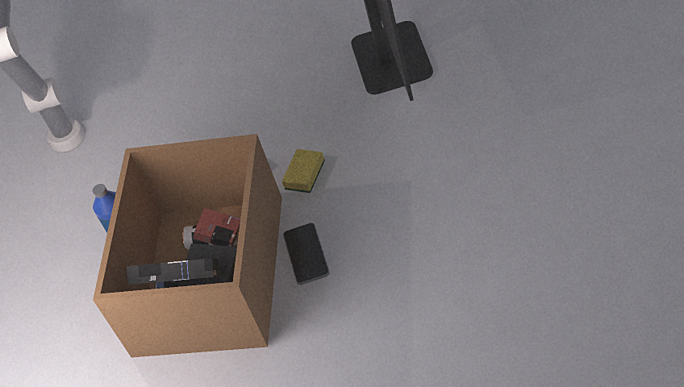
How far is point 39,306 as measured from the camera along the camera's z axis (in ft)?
8.34

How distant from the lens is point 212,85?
289.1cm

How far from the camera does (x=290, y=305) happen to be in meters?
2.40

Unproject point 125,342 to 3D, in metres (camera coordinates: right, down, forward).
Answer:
(-0.451, 0.310, 2.353)

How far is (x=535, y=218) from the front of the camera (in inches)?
94.94

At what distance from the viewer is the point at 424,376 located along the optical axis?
2.22 metres

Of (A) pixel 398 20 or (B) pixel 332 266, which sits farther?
(A) pixel 398 20

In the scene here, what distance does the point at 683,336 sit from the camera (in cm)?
216.3

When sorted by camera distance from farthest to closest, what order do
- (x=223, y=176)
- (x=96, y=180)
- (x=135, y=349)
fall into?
(x=96, y=180)
(x=223, y=176)
(x=135, y=349)

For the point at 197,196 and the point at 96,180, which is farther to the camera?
the point at 96,180

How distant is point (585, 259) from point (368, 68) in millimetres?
783

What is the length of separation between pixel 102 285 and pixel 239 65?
862 mm

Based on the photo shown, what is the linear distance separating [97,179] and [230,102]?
0.38 meters

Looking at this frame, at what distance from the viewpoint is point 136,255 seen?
245.4 centimetres

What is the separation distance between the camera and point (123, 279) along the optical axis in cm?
236.4

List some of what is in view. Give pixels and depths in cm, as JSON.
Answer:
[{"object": "monitor", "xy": [381, 55], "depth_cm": 276.5}, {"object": "sponge", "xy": [303, 171], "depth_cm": 259.6}]

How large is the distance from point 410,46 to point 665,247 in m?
0.85

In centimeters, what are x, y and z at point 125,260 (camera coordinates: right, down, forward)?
(-45.7, 14.2, 238.7)
